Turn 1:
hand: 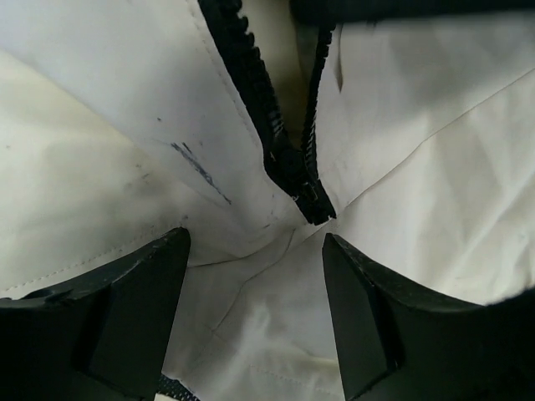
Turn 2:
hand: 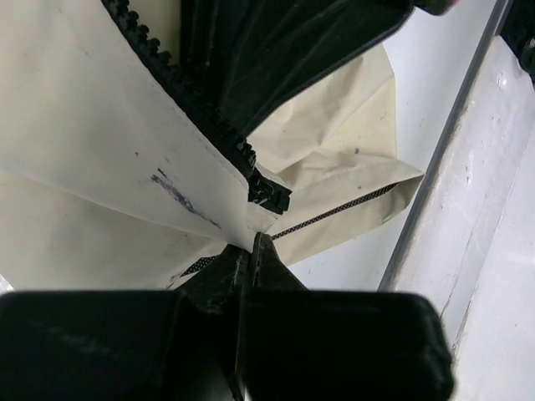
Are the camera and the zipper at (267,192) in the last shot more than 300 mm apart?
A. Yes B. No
B. No
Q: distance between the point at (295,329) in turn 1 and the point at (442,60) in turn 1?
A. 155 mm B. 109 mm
A. 155 mm
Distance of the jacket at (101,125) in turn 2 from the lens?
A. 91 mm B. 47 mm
A. 91 mm
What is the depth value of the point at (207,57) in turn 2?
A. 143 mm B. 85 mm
B. 85 mm
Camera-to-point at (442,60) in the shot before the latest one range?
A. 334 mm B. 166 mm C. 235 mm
B. 166 mm
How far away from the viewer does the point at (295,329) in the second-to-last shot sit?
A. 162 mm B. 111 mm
A. 162 mm
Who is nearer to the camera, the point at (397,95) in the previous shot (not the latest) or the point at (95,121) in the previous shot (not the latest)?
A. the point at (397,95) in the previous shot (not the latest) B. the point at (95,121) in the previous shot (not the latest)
B. the point at (95,121) in the previous shot (not the latest)
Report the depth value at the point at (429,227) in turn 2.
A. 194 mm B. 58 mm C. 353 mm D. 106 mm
C. 353 mm
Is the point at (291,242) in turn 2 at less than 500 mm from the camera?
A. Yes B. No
A. Yes
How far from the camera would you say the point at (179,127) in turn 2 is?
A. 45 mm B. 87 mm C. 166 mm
B. 87 mm
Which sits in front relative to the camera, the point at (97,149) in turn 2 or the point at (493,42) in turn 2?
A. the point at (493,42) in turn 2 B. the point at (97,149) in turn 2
B. the point at (97,149) in turn 2
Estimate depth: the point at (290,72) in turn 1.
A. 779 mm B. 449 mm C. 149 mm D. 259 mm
C. 149 mm
